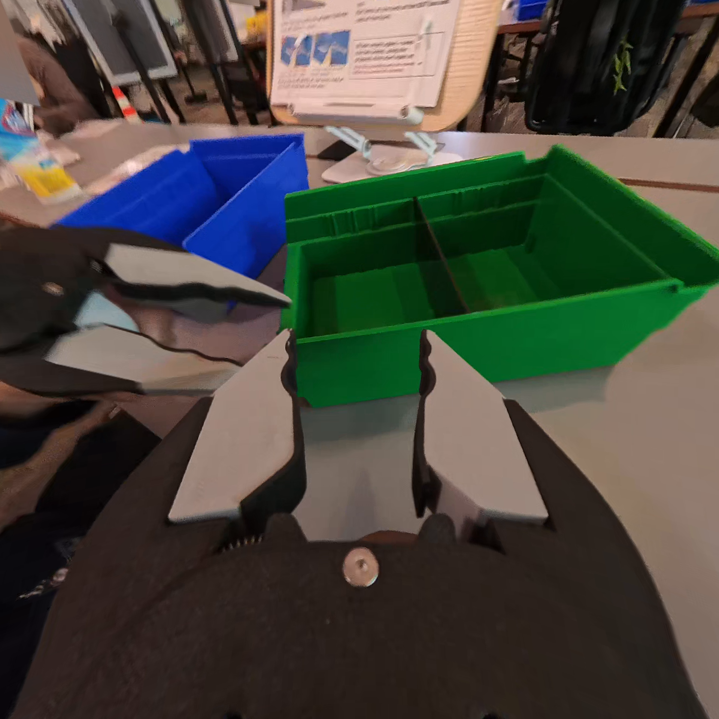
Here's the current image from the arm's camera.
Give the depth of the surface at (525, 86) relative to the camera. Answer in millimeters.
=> 2927 millimeters.
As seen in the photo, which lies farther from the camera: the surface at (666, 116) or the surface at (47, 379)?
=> The surface at (666, 116).
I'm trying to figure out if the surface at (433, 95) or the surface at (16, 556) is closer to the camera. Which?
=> The surface at (16, 556).
